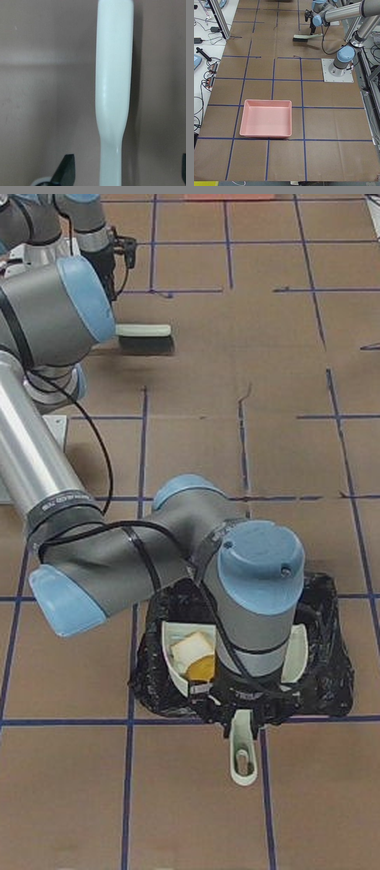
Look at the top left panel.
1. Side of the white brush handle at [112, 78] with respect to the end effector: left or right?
Left.
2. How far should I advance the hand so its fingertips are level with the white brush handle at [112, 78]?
0.029 m.
